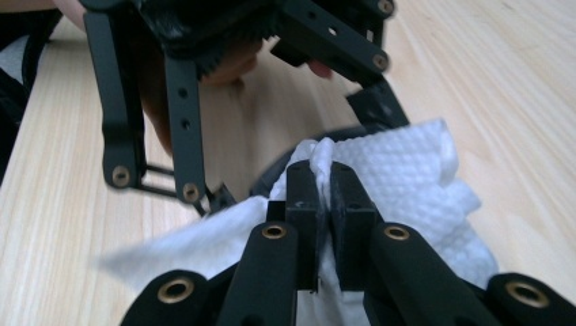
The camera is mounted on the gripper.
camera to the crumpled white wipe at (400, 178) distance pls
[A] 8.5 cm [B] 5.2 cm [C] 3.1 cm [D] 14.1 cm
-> A
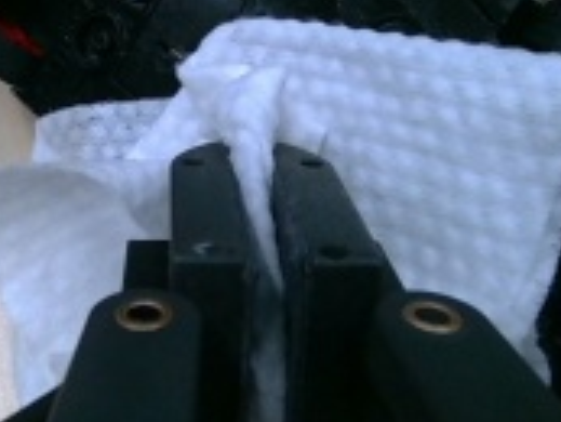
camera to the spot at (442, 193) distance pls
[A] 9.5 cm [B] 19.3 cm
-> A
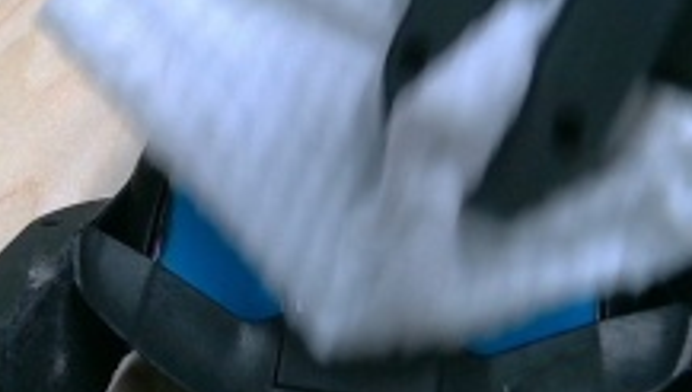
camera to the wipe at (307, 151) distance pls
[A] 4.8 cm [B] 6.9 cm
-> B
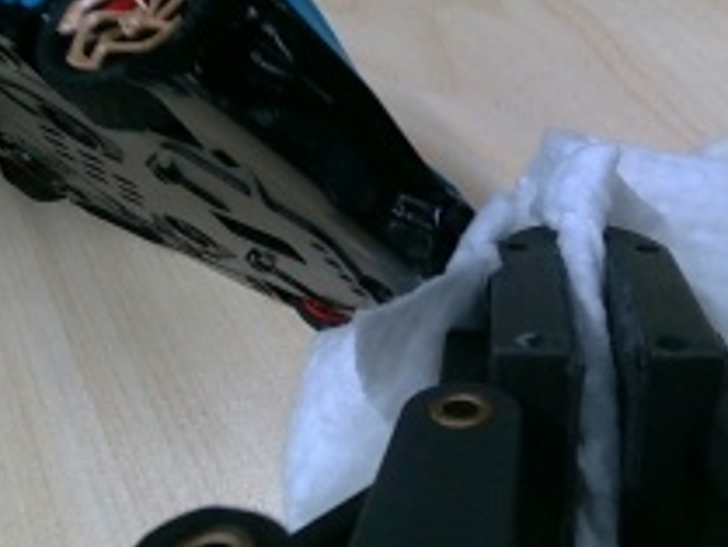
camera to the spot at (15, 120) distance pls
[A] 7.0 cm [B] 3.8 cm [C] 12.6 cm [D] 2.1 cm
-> C
